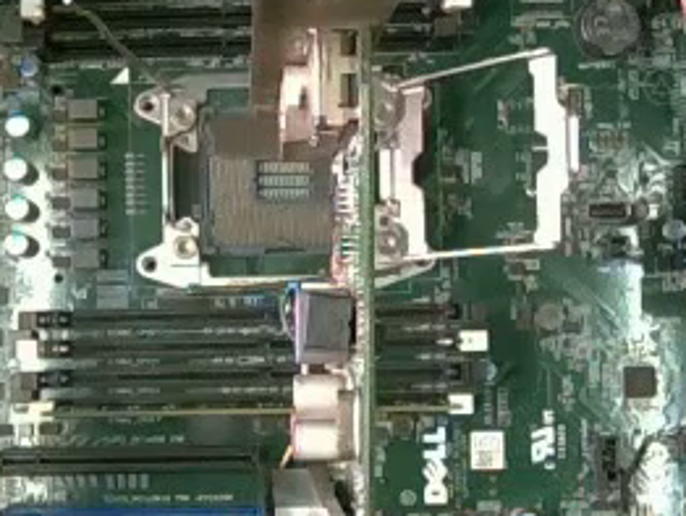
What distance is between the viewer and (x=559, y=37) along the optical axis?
0.368 metres

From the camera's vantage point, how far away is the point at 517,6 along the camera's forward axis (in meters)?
0.368

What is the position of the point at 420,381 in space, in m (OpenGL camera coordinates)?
(0.026, -0.042, -0.352)

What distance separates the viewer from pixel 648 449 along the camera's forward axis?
1.171ft

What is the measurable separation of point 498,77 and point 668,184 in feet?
0.226

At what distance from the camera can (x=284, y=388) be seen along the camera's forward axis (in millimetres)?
352

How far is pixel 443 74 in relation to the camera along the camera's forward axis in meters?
0.335

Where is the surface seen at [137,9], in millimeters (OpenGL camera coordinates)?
(-72, 86, -359)

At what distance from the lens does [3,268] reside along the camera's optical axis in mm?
352

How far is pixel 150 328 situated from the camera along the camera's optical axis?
0.352m

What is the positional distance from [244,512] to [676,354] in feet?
0.514

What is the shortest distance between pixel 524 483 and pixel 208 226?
0.140 m

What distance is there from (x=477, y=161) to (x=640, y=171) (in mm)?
56

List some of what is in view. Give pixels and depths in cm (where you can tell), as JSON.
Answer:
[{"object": "processor socket", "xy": [265, 166]}, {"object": "green motherboard", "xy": [540, 326], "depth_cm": 35.9}]

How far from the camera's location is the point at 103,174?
1.160 feet

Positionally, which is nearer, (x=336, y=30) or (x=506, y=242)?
(x=336, y=30)
